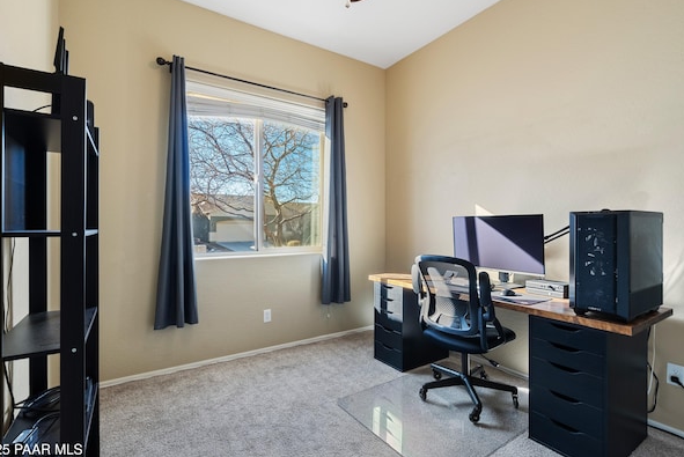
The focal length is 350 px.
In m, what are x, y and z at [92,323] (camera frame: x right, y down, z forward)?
(-0.95, 0.36, 1.31)

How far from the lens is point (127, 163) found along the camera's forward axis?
2.53m

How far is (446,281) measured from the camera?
217cm

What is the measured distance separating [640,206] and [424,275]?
4.27ft

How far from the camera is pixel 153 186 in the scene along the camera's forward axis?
8.62ft

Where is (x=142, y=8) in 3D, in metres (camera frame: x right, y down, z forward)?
(-1.48, -1.64, 2.56)

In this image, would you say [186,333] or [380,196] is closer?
[186,333]

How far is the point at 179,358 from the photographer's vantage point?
2758 mm

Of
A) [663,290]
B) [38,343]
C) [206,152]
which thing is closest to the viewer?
[38,343]

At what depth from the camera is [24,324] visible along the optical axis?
124 cm

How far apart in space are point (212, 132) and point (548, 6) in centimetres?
270

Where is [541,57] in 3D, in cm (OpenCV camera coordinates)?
(142, -123, 250)

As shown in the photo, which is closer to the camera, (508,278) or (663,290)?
(663,290)

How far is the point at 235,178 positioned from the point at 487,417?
2582mm

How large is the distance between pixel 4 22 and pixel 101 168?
1279 mm

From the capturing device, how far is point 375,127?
385 centimetres

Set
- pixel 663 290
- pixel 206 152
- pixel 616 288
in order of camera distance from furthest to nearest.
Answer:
pixel 206 152 → pixel 663 290 → pixel 616 288

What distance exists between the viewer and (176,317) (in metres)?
2.60

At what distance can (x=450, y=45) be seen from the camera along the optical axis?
315 cm

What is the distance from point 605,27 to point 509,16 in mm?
731

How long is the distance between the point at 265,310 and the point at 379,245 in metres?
1.43

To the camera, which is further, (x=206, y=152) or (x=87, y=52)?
(x=206, y=152)

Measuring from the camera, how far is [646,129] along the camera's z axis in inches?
79.9
